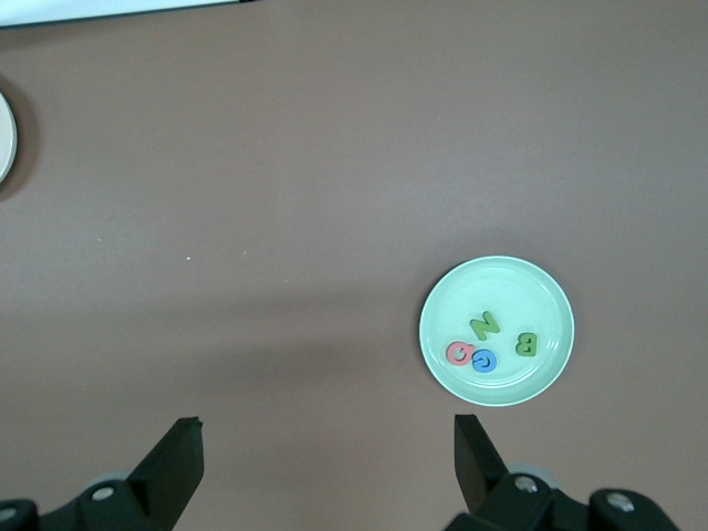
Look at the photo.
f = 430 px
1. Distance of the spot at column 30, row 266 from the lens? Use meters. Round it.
approx. 0.62 meters
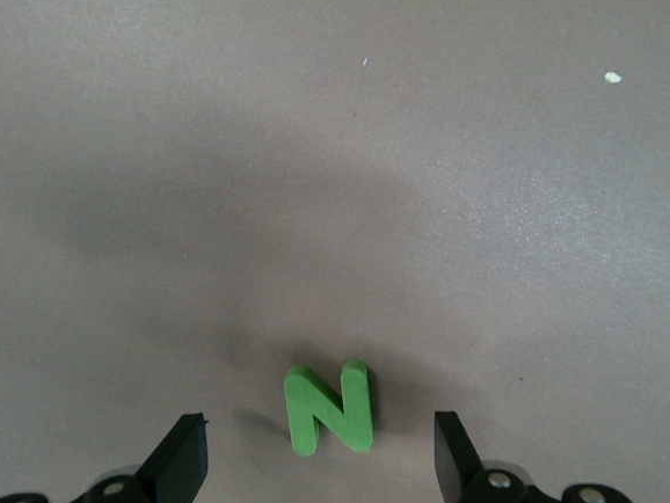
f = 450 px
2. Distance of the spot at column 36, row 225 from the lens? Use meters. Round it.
approx. 0.17 meters
